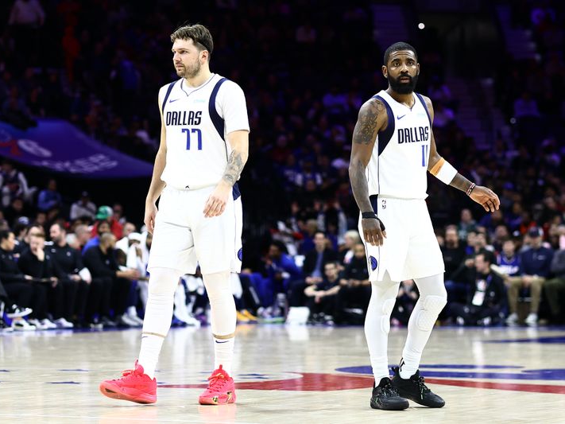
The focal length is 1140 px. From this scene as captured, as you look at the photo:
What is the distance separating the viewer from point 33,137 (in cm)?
1957

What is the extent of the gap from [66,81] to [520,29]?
45.9 feet

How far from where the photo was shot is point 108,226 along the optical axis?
17647 millimetres

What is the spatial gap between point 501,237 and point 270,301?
13.6 ft

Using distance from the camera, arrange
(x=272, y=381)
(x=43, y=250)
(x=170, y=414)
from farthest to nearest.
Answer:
(x=43, y=250) > (x=272, y=381) > (x=170, y=414)

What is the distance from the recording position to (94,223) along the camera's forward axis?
18633 mm

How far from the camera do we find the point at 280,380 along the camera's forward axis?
8359 millimetres

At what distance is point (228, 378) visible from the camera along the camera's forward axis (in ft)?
22.5

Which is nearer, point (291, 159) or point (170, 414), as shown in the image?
point (170, 414)

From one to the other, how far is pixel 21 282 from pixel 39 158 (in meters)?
3.78

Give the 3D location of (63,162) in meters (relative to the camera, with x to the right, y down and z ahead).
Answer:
(-3.73, -0.84, 19.45)

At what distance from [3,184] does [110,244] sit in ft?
9.52

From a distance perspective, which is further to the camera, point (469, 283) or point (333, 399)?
point (469, 283)

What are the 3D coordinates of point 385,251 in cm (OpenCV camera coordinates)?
(62, 24, 688)

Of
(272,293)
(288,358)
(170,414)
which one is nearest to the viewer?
(170,414)

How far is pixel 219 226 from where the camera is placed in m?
6.81

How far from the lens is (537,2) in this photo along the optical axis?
31.2m

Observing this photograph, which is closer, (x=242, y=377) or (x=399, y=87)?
(x=399, y=87)

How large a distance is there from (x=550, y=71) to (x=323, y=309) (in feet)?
39.0

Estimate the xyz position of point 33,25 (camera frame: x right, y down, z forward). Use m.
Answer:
(-4.90, -3.66, 22.51)

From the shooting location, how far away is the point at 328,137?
977 inches

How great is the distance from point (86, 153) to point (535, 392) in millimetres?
13615

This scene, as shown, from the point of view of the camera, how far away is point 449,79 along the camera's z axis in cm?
3129
